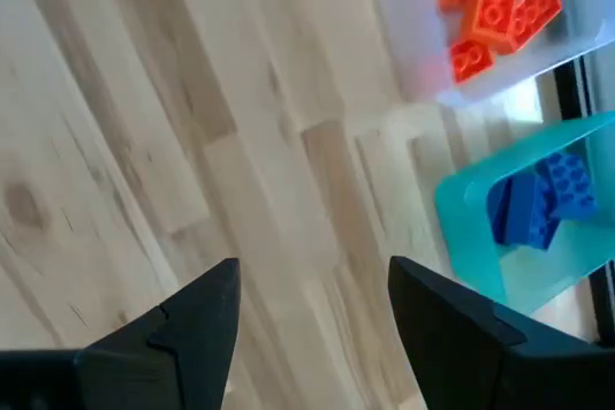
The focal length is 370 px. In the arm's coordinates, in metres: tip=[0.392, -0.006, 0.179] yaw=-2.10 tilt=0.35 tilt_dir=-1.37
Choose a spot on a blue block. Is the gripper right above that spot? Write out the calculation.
Blue block: at (564, 167)
Where the gripper would land: (234, 201)
Error right in the picture ~ 0.316 m
Error up in the picture ~ 0.027 m
Picture right, in the arm's axes = (cos(yaw), sin(yaw)) = (cos(-2.10), sin(-2.10)) = (-0.505, -0.863)
Picture up, in the arm's axes = (-sin(yaw), cos(yaw)) = (0.863, -0.505)
Move = error right * picture right + error up * picture up = 0.316 * (-0.505, -0.863) + 0.027 * (0.863, -0.505) = (-0.136, -0.286) m
New position = tip + move = (0.392, -0.006) + (-0.136, -0.286) = (0.256, -0.292) m
Distance to move = sqrt((-0.136)**2 + (-0.286)**2) = 0.317 m
Lined up (within 0.02 m)? 0.317 >= 0.02, so no
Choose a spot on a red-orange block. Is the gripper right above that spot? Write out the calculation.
Red-orange block: at (472, 58)
Where the gripper would land: (234, 201)
Error right in the picture ~ 0.215 m
Error up in the picture ~ 0.124 m
Picture right, in the arm's axes = (cos(yaw), sin(yaw)) = (cos(-2.10), sin(-2.10)) = (-0.505, -0.863)
Picture up, in the arm's axes = (-sin(yaw), cos(yaw)) = (0.863, -0.505)
Move = error right * picture right + error up * picture up = 0.215 * (-0.505, -0.863) + 0.124 * (0.863, -0.505) = (-0.002, -0.248) m
New position = tip + move = (0.392, -0.006) + (-0.002, -0.248) = (0.390, -0.254) m
Distance to move = sqrt((-0.002)**2 + (-0.248)**2) = 0.248 m
Lined up (within 0.02 m)? 0.248 >= 0.02, so no
